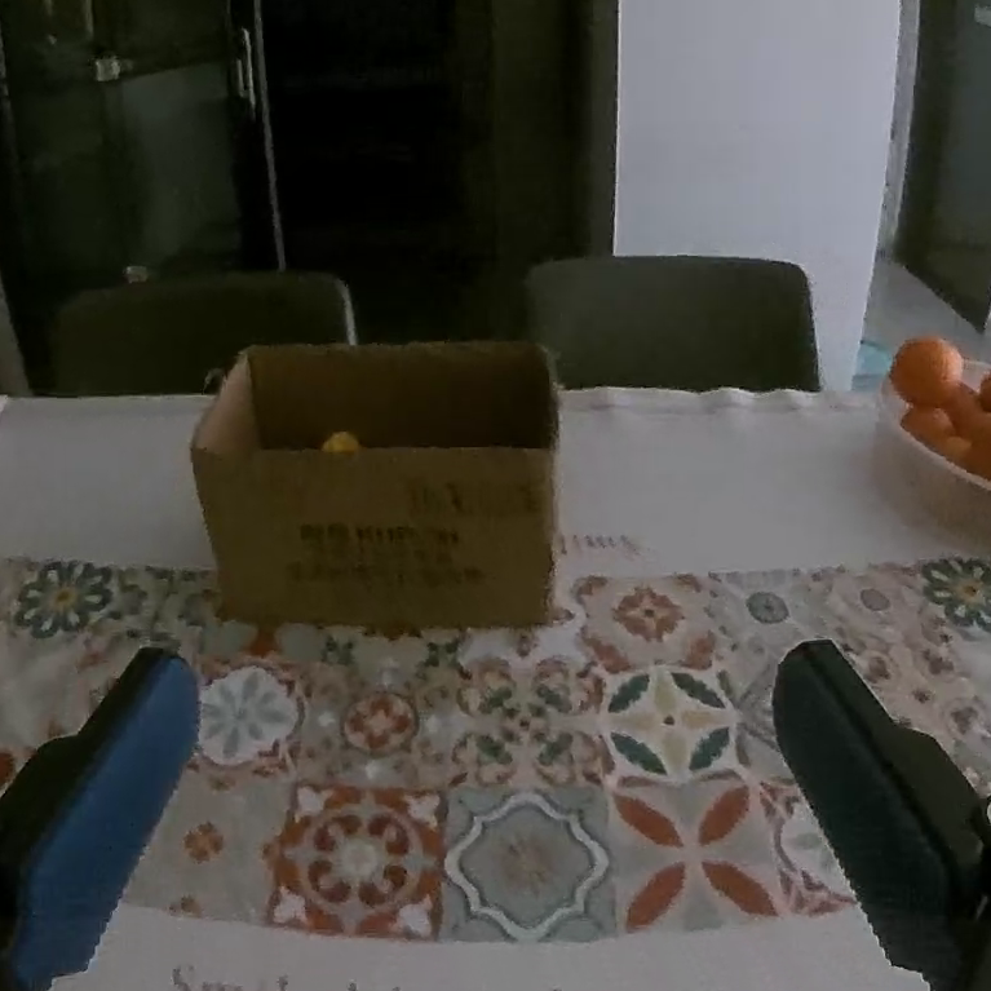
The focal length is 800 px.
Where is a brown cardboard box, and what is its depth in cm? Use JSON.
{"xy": [377, 500], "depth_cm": 48.6}
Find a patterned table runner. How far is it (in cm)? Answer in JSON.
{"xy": [536, 746], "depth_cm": 45.7}
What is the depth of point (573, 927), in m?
0.351
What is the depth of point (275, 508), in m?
0.493
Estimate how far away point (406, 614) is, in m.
0.540
